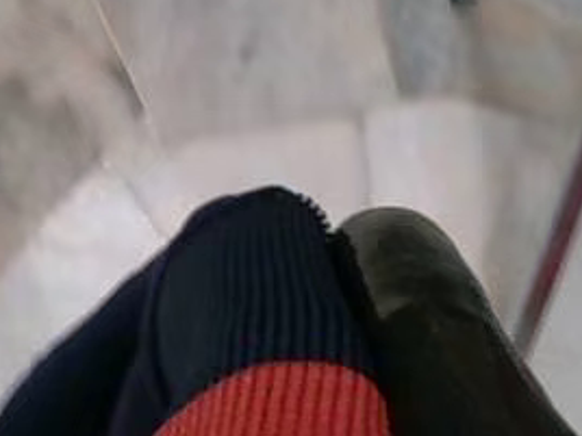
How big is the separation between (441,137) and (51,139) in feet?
1.192

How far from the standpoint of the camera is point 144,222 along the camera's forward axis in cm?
78.2

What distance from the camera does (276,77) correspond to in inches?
34.07

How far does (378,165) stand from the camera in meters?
0.840

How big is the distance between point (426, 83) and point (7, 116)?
397mm

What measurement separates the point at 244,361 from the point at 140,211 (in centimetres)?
73.1

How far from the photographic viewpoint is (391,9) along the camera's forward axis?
0.917 meters

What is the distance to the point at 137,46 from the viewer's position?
860 millimetres

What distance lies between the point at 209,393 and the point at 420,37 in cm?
87.1

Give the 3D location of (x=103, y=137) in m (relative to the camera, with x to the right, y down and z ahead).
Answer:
(-0.173, -0.073, 0.813)

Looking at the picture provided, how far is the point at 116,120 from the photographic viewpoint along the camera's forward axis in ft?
2.698

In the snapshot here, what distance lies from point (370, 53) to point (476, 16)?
0.120 metres

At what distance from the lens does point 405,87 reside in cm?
88.0

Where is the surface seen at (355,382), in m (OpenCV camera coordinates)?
(0.005, 0.013, 0.068)

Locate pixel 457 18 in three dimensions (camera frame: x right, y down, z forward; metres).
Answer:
(0.162, -0.195, 0.923)

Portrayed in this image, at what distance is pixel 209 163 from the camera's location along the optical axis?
815 mm

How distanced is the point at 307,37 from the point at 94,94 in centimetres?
21.4

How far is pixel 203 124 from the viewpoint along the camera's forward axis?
2.730 ft
